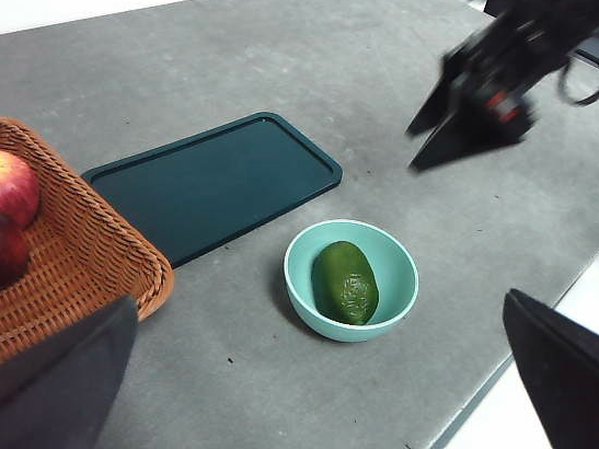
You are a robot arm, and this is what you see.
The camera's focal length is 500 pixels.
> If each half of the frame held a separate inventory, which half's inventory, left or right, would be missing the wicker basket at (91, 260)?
Right.
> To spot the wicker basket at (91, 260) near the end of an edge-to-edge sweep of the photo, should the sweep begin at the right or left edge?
Right.
